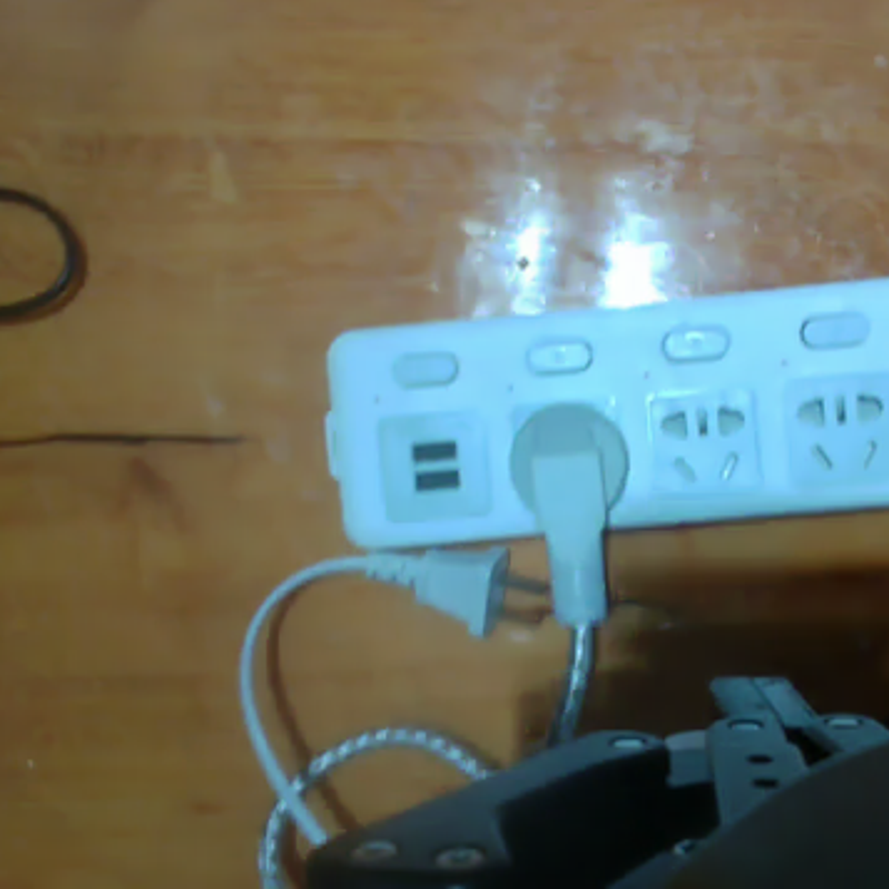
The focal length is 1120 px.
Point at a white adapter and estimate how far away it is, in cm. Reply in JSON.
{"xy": [820, 399], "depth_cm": 34.4}
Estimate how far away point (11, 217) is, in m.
0.388
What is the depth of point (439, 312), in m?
0.381
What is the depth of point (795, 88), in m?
0.372
